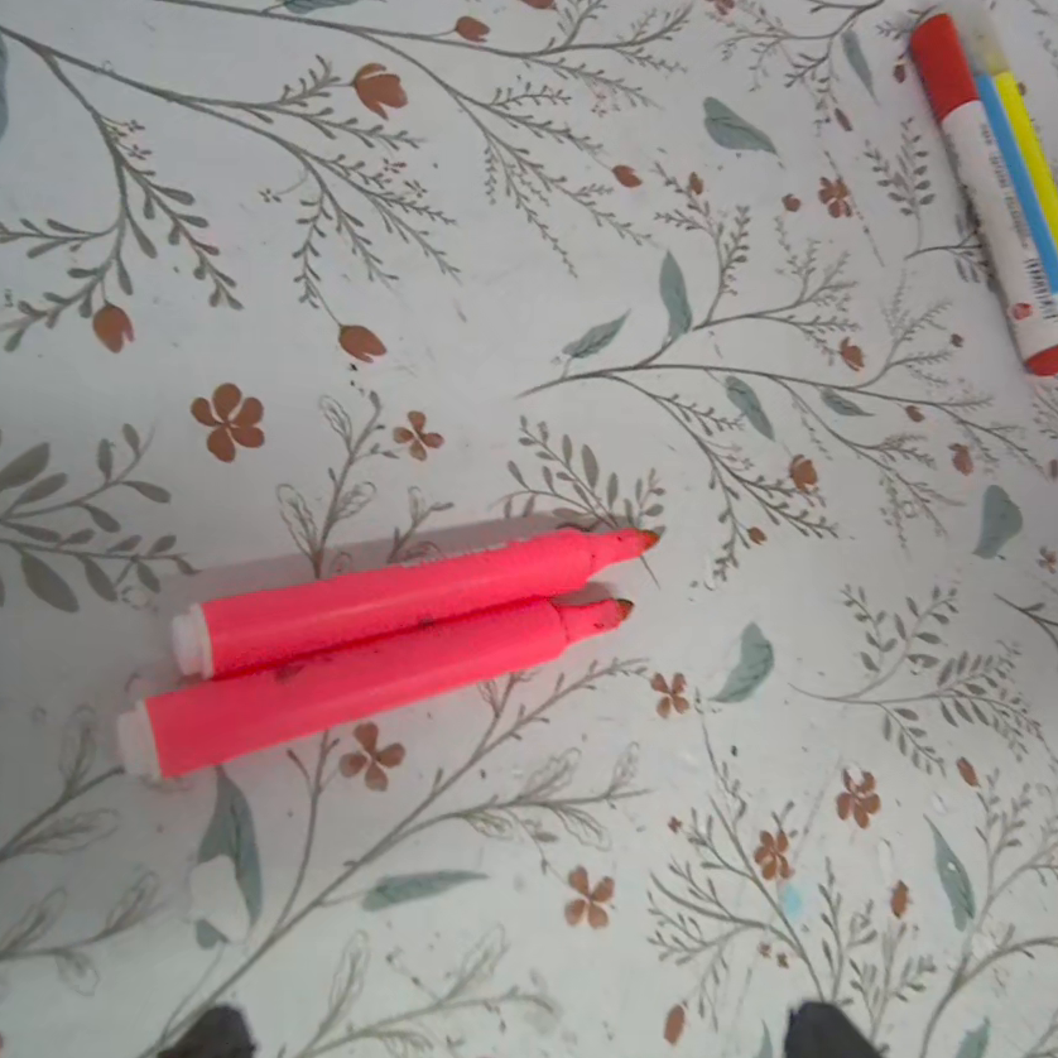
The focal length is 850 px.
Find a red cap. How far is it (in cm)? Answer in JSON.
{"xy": [941, 57], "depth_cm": 34.8}
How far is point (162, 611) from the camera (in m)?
0.182
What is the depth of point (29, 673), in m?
0.169
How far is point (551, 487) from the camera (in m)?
0.230
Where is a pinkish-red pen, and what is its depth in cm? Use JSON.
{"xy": [250, 630], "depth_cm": 17.6}
